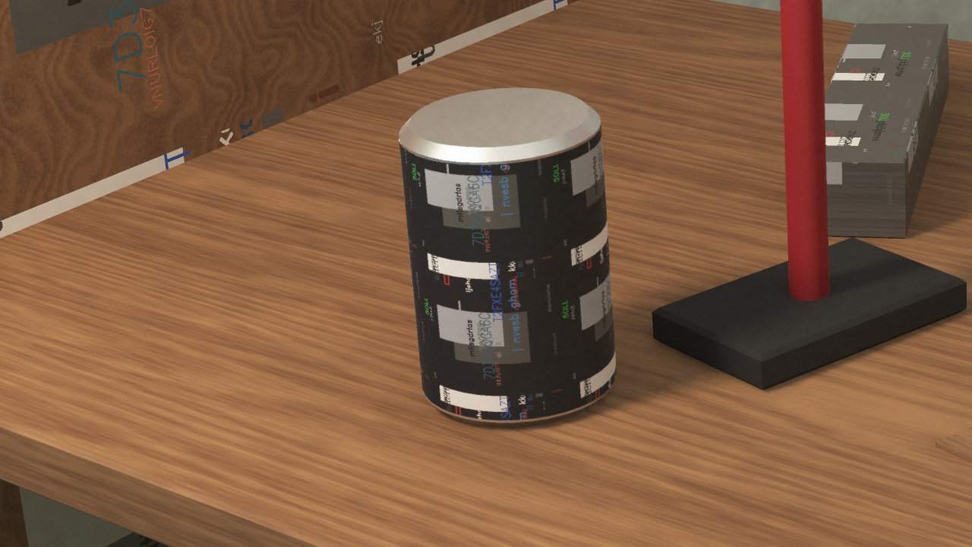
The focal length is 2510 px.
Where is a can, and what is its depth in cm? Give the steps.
Location: (509, 255)
Opposite edges: (496, 89), (522, 426)
Apparent size = sqrt((522 - 496)**2 + (426 - 89)**2) = 338 px
Physical size ~ 12.6 cm
Depth = focal length * physical size / apparent size = 2510 * 12.6 / 338 = 93.6 cm
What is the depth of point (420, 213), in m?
0.908
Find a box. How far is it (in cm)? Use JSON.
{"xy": [883, 125], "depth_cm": 109.6}
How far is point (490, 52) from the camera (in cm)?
135.5
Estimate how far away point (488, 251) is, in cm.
89.6
